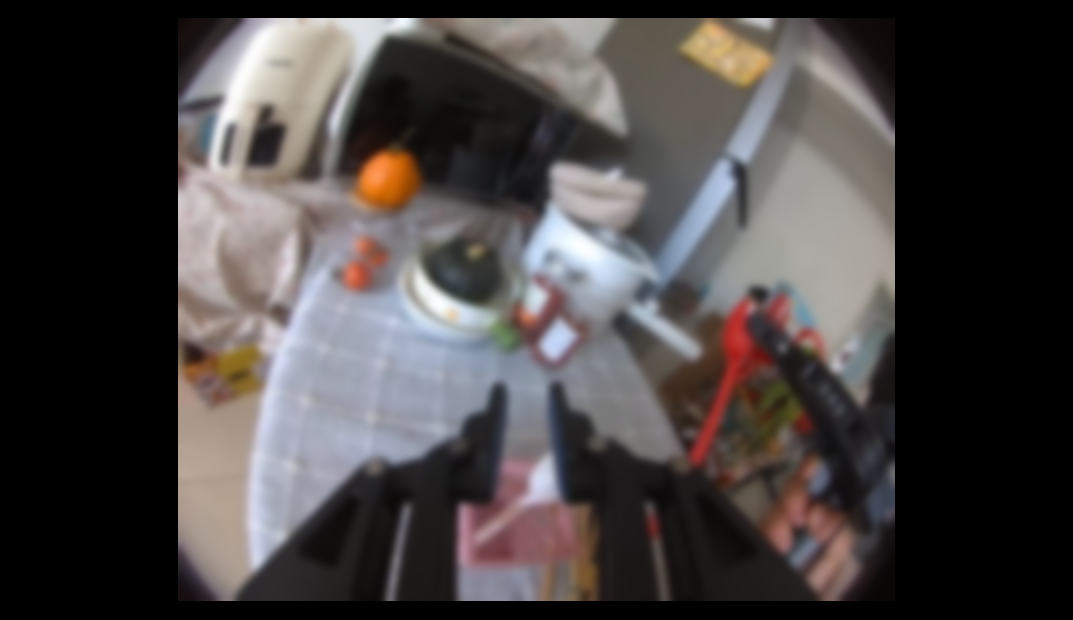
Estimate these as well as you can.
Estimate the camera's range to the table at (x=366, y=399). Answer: Around 242mm.
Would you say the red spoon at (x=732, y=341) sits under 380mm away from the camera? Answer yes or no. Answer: yes
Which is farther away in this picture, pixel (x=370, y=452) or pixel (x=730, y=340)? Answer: Pixel (x=370, y=452) is farther.
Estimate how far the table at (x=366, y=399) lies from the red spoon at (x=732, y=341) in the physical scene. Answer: Roughly 330mm in a straight line.
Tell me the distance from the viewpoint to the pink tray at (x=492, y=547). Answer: Looks like 177mm.
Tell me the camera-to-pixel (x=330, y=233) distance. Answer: 270mm, roughly.
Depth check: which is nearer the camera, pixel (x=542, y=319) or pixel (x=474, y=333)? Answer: It looks like pixel (x=474, y=333) is nearer.
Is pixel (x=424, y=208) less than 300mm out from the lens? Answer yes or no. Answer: no
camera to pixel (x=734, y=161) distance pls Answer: 425mm, roughly.
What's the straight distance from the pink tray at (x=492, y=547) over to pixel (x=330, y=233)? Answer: Best guess: 389mm.
